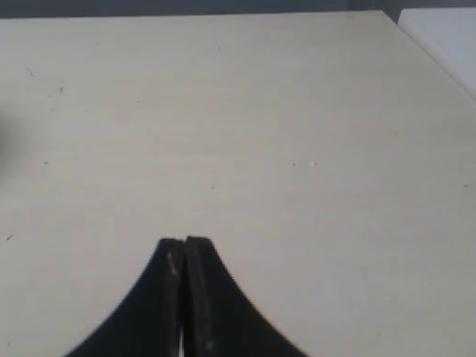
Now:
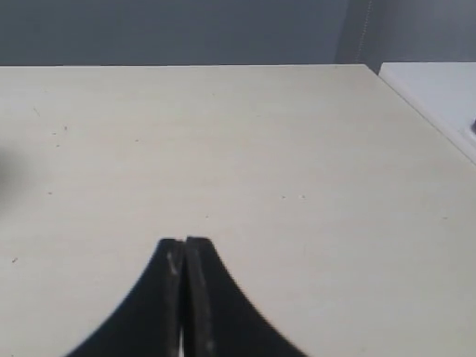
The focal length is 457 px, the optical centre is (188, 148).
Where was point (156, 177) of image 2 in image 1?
[158, 143]
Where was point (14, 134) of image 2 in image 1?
[6, 97]
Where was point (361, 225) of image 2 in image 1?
[377, 194]
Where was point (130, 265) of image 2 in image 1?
[131, 241]
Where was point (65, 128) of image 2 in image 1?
[60, 90]
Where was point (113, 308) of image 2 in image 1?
[114, 289]
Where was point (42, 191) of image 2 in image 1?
[37, 160]
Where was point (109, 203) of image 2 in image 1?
[108, 173]
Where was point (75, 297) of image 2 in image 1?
[74, 277]
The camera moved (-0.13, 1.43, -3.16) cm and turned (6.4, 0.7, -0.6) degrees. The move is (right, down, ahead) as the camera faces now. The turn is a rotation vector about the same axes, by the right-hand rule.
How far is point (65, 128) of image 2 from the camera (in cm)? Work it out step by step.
In image 1: (60, 90)
Lens distortion: small
Corrected for the turn = (60, 90) rotated by (-6.4, -0.7, 0.6) degrees = (55, 140)
Parallax in y = 140 - 128 = 12 px
Pixels from centre = 140 - 148 = -8 px
Depth = (focal length * move down - pixels from centre * move ahead) / parallax = (457 * 1.43 - (-8) * (-3.16)) / 12 = (653.51 - 25.28) / 12 = 628.23 / 12 = 52.4 cm
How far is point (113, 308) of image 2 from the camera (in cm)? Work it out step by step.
In image 1: (114, 289)
Lens distortion: small
Corrected for the turn = (114, 289) rotated by (-6.4, -0.7, 0.6) degrees = (103, 347)
Parallax in y = 347 - 308 = 39 px
Pixels from centre = 347 - 148 = 199 px
Depth = (focal length * move down - pixels from centre * move ahead) / parallax = (457 * 1.43 - 199 * (-3.16)) / 39 = (653.51 - (-628.84)) / 39 = 1282.35 / 39 = 32.9 cm
